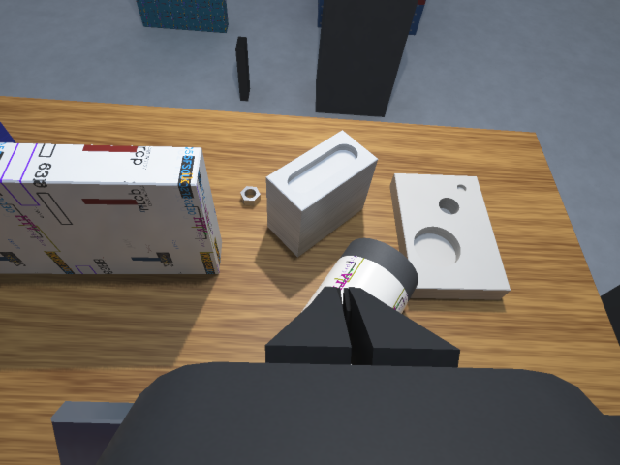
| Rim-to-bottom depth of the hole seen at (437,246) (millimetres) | 9 |
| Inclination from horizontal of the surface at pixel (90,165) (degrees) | 0 |
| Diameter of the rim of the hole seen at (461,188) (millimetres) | 7 |
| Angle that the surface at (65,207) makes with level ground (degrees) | 90 |
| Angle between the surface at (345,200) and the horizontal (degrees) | 90 |
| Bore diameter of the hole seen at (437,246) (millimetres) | 32 |
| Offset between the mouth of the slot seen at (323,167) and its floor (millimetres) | 6 |
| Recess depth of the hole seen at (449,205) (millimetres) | 13 |
